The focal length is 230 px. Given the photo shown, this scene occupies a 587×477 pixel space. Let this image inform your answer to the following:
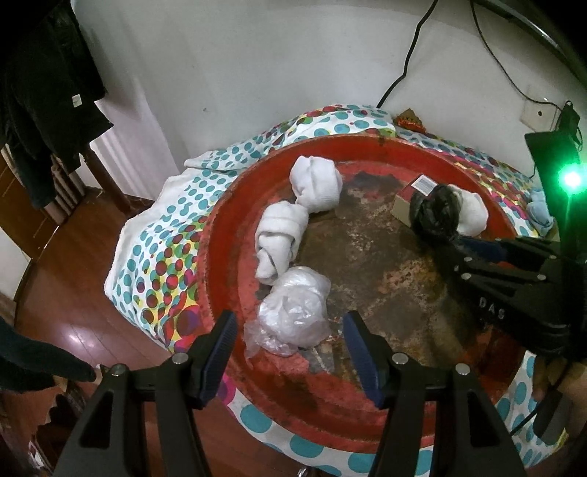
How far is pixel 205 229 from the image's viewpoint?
0.184 m

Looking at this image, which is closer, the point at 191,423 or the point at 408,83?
the point at 191,423

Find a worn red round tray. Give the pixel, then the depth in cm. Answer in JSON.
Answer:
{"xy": [228, 235], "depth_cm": 20.6}

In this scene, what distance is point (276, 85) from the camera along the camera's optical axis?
389 mm

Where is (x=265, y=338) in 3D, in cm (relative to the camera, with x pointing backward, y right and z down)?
(-14.9, -1.7, 5.9)

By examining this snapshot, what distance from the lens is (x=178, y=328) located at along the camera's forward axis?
0.175 meters

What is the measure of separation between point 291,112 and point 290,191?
30.5 cm

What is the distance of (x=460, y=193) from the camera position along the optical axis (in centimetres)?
16.2

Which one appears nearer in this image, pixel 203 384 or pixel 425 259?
pixel 203 384

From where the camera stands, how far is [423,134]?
1.064 ft

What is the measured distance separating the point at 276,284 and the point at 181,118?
2.203 ft

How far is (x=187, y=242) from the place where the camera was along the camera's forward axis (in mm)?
354

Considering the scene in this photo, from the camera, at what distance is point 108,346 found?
0.740 meters

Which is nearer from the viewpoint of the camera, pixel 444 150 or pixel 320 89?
pixel 444 150

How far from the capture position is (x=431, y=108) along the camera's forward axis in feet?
0.967

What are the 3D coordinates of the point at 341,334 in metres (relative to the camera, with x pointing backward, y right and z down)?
(-0.163, 0.040, 0.063)

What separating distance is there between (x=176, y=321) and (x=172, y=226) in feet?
0.928

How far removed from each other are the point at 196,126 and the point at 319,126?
1.494 ft
